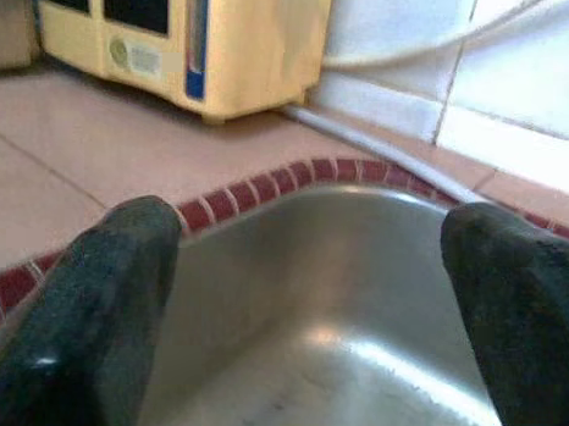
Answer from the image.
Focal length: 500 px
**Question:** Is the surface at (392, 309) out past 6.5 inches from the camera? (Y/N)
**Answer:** Y.

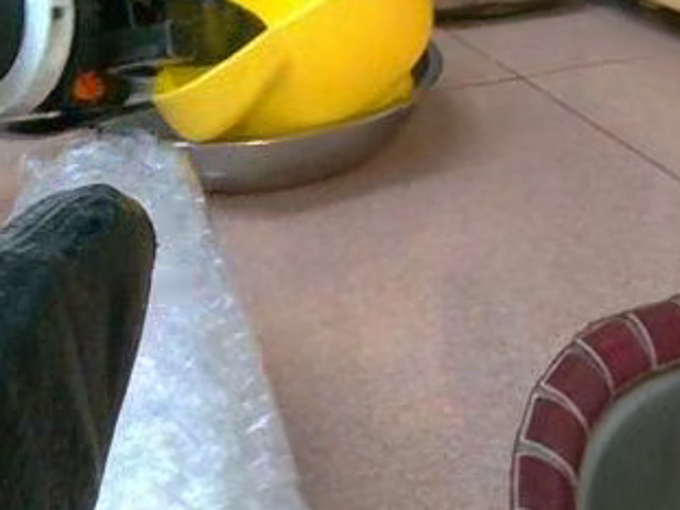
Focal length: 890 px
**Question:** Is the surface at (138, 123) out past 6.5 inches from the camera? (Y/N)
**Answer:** Y.

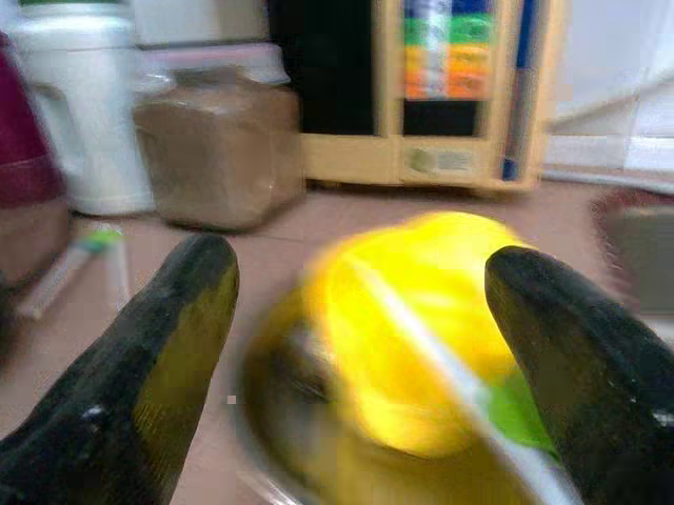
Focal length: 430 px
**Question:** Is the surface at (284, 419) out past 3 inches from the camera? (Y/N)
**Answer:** Y.

